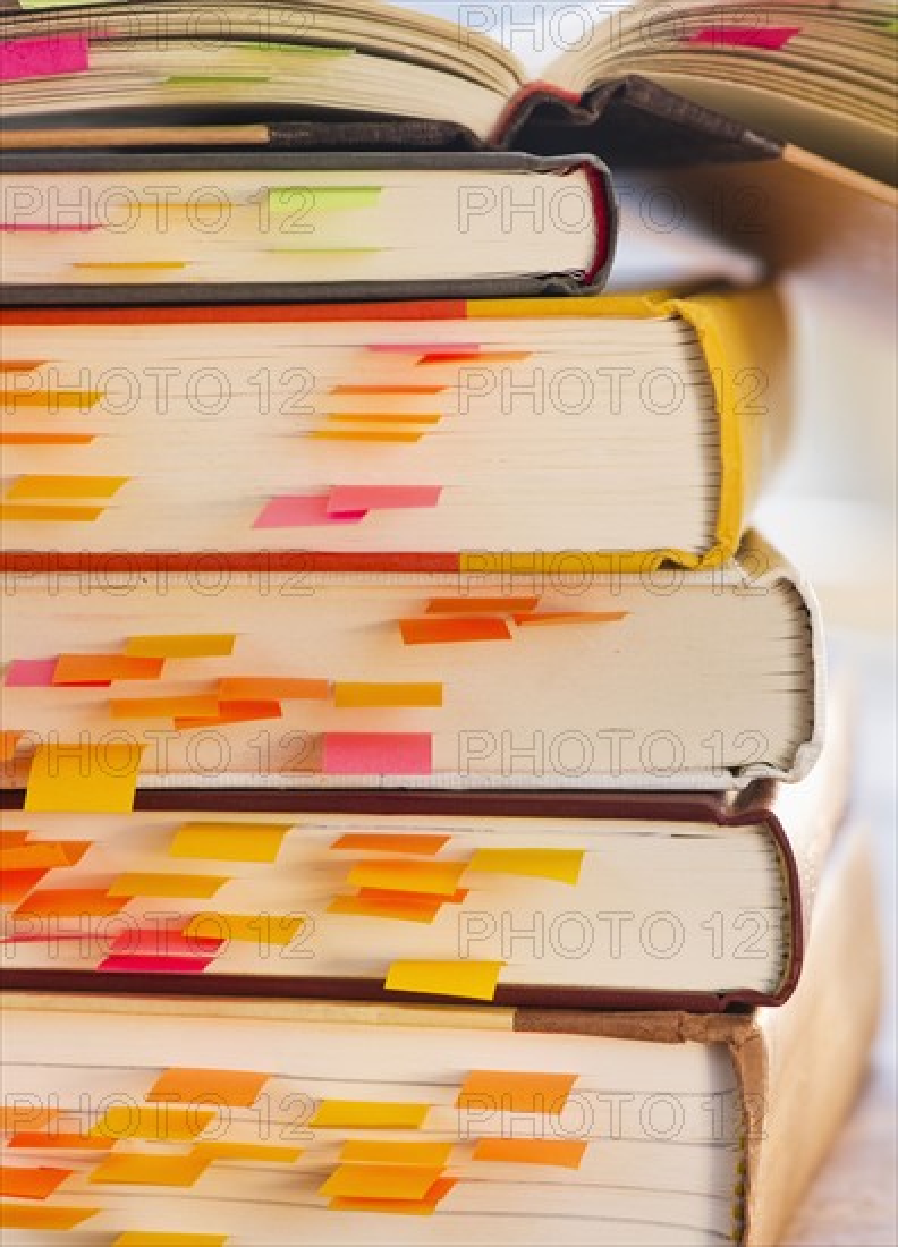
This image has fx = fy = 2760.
Prompt: Can you tell how far the orange adhesive note at [515, 1091] is from the camera, in mm? Answer in JSON.
Response: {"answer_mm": 366}

Prompt: Estimate the true distance between the orange adhesive note at [515, 1091] and the yellow adhesive note at [153, 1123]. Give it in mm. Answer in JSON.
Response: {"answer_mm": 50}

Prompt: Range to the pink adhesive note at [382, 497], in mm? Answer in JSON.
Response: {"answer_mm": 360}

Prompt: So how far away from us is the yellow adhesive note at [153, 1123] in this picture, in mm? Answer in JSON.
Response: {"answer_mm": 375}

Prompt: Need depth of the point at [221, 656] from the camera. Give it in mm. Answer in JSON.
Response: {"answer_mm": 369}

Prompt: For this image, determine the depth of the bookmark tab at [445, 978]. Give it in mm. Answer in JSON.
Response: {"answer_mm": 366}

Prompt: Work out how far the adhesive note at [379, 1182] is from the camera's viewpoint. Give it in mm. Answer in JSON.
Response: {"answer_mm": 371}

